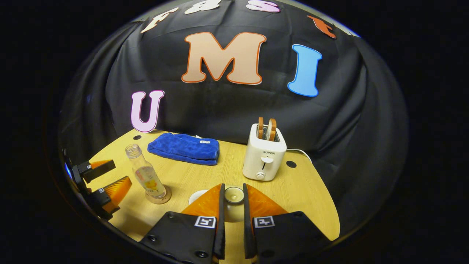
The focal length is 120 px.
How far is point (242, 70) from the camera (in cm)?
44.4
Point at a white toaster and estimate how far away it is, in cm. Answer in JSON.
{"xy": [264, 150], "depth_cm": 33.5}
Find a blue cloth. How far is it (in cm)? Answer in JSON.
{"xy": [183, 147], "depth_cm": 48.4}
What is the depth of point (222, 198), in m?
0.103
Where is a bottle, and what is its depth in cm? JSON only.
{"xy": [144, 171], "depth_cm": 19.9}
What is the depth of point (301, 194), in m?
0.327
